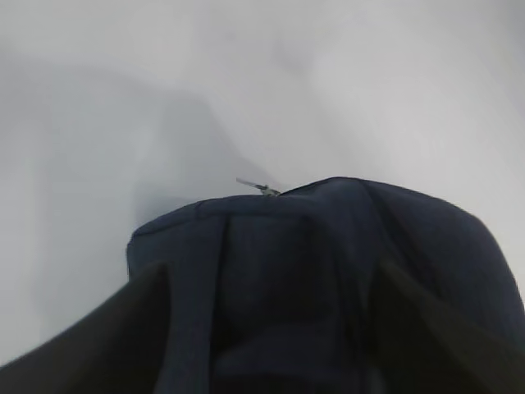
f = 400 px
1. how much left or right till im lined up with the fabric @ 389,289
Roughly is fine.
Estimate: 3 cm right.
